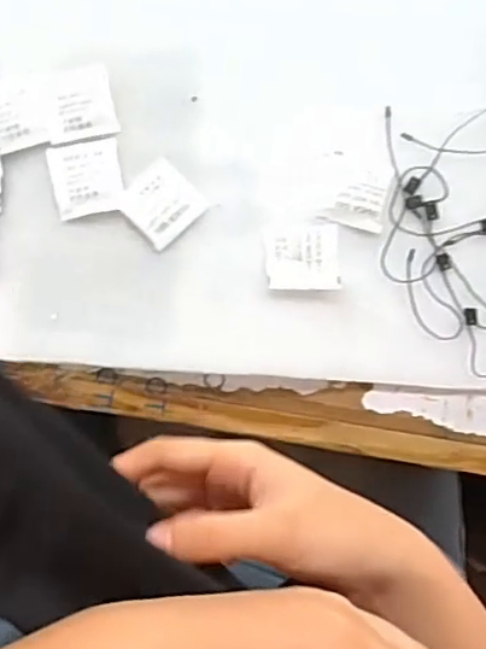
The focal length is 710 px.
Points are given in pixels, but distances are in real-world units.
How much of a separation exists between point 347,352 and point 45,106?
0.746ft

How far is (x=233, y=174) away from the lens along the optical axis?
1.389 feet

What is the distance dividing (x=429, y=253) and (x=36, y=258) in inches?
9.11

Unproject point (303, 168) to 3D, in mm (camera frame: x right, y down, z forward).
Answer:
(35, -92, 427)

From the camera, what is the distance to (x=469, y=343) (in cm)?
42.4

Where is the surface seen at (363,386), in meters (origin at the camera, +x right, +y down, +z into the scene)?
(0.071, 0.037, 0.423)

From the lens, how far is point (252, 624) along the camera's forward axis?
0.235 m

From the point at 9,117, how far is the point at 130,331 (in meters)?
0.143

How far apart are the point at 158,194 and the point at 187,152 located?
0.102ft

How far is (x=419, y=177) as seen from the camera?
1.426ft

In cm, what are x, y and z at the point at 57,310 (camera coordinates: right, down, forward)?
(-10.8, -0.8, 41.0)

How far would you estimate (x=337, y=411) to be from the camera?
425 mm

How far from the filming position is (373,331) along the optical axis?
16.44 inches

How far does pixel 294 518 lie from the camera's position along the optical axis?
30.3cm

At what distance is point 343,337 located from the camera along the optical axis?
414 millimetres

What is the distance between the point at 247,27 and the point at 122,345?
0.206 meters

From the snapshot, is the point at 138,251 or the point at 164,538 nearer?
the point at 164,538

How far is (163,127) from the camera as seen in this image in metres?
0.425

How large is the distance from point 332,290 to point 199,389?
0.316 ft

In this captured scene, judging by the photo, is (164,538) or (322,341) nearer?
(164,538)
